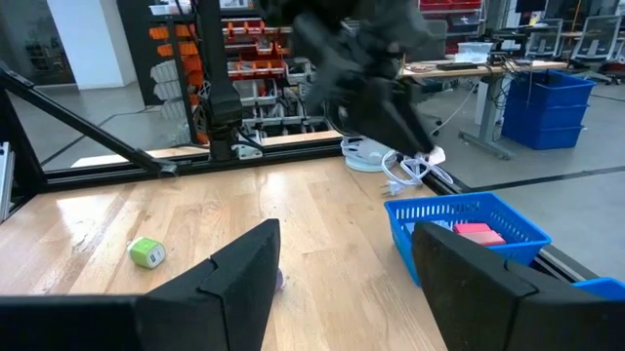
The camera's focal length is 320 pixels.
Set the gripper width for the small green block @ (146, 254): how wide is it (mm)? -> 46 mm
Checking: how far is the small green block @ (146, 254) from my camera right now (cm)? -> 39.4 cm
